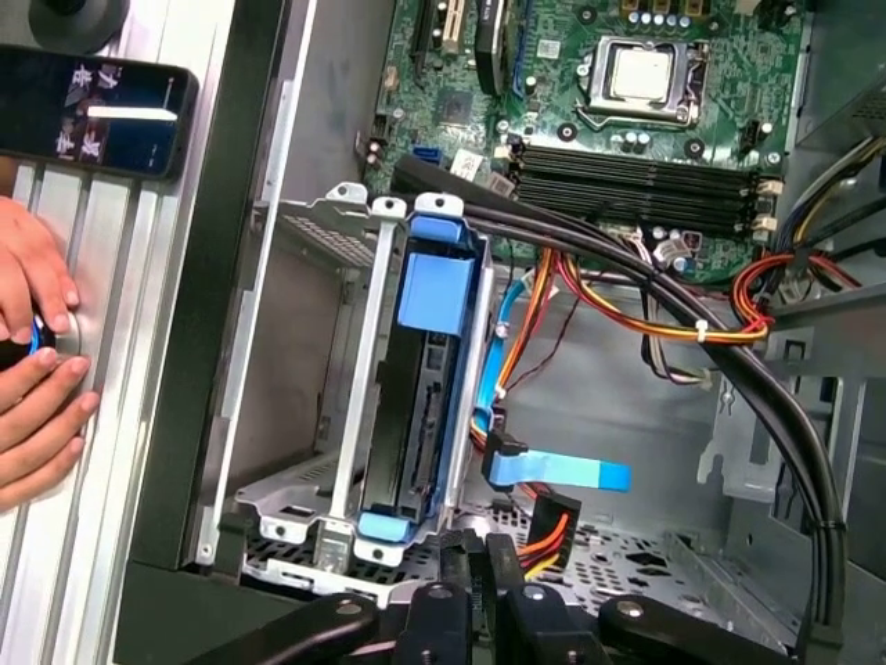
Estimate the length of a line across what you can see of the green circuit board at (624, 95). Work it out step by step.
Real size ≈ 24.8 cm
Edge pixels: (380, 95), (792, 95)
Apparent size = 792 − 380 = 412 px
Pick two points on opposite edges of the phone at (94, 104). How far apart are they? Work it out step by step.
Real size ≈ 8.0 cm
Edge pixels: (86, 168), (100, 57)
Apparent size = √((100 − 86)² + (168 − 57)²) = 112 px
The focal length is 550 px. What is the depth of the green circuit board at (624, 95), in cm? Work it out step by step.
Distance = focal length × real size / apparent size = 550 × 24.8 / 412 = 33.1 cm
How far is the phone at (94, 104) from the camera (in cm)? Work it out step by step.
Distance = focal length × real size / apparent size = 550 × 8.0 / 112 = 39.3 cm
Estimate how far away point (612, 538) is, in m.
0.311
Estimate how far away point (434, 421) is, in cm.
19.6
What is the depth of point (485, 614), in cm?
12.9
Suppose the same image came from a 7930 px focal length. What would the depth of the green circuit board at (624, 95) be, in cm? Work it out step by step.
Distance = focal length × real size / apparent size = 7930 × 24.8 / 412 = 477.3 cm
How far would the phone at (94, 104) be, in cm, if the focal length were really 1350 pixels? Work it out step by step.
Distance = focal length × real size / apparent size = 1350 × 8.0 / 112 = 96.4 cm
